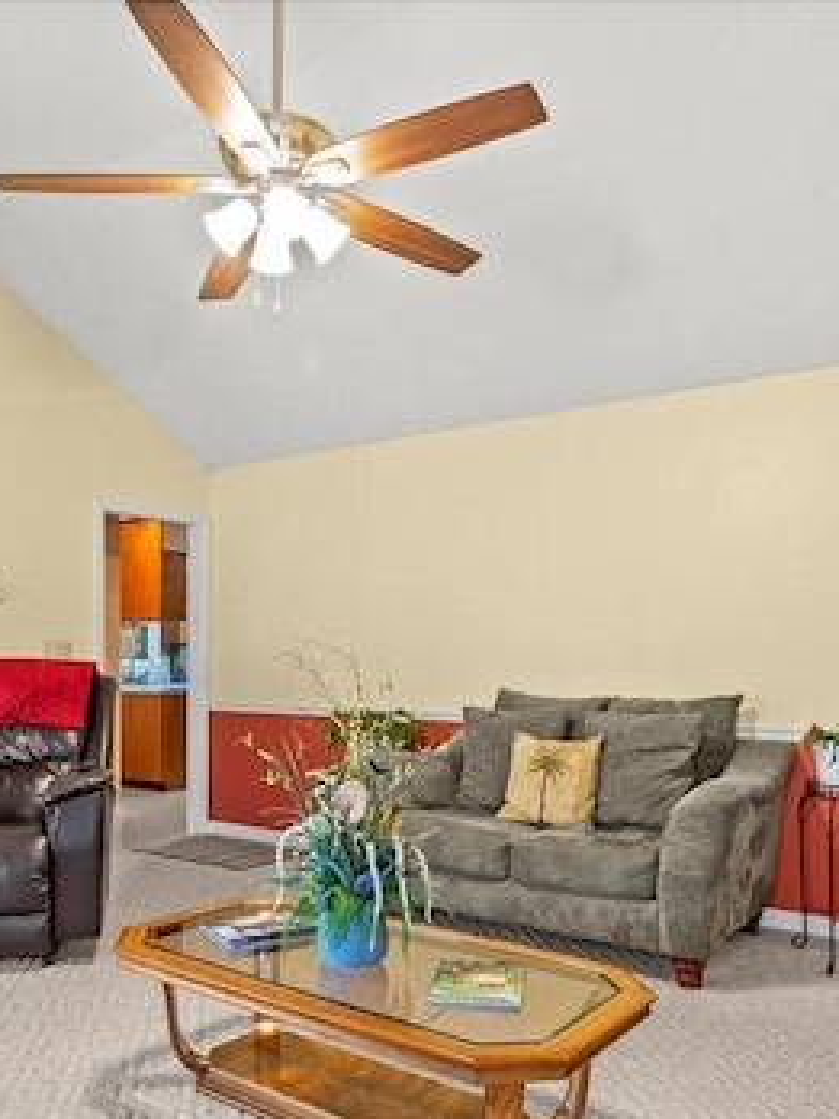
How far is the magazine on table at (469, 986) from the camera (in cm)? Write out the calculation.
Edge pixels: (426, 988), (523, 995)
Real span ≈ 21.1 cm
Apparent span = √((523 - 426)² + (995 - 988)²) = 97 px
Focal length ≈ 1010 px
Depth = focal length · real span / apparent span = 1010 · 21.1 / 97 = 219.7 cm
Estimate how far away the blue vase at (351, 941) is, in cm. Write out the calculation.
Edge pixels: (316, 944), (387, 944)
Real span ≈ 16.0 cm
Apparent span = 387 - 316 = 71 px
Depth = focal length · real span / apparent span = 1010 · 16.0 / 71 = 227.6 cm
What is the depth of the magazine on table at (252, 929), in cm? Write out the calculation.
Edge pixels: (208, 942), (314, 922)
Real span ≈ 26.8 cm
Apparent span = √((314 - 208)² + (942 - 922)²) = 108 px
Depth = focal length · real span / apparent span = 1010 · 26.8 / 108 = 250.6 cm
